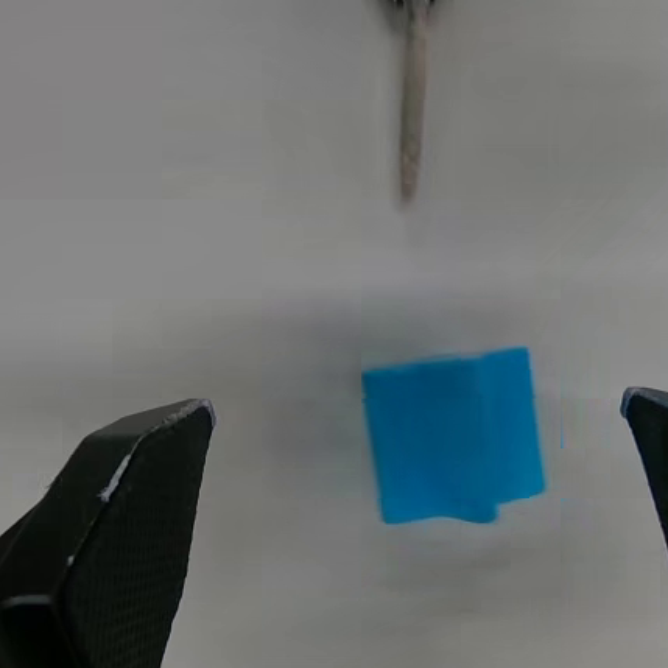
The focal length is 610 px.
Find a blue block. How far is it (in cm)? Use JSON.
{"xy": [452, 421], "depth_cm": 11.2}
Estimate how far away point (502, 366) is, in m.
0.117
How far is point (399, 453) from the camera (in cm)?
11.3
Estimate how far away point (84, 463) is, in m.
0.069
